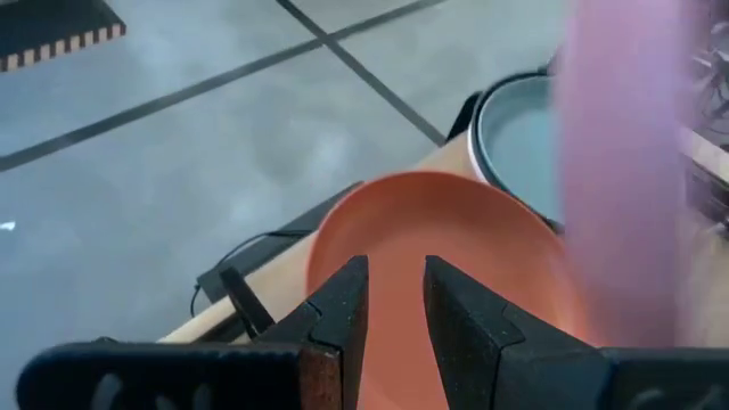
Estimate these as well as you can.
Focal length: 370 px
The z-distance from the camera to the spot at [103, 163] is 1.47 meters.
Comparing the spot at [507, 113] and the spot at [76, 59], the smaller distance from the camera belongs to the spot at [507, 113].
In camera coordinates, the spot at [488, 239] has a depth of 0.31 meters.
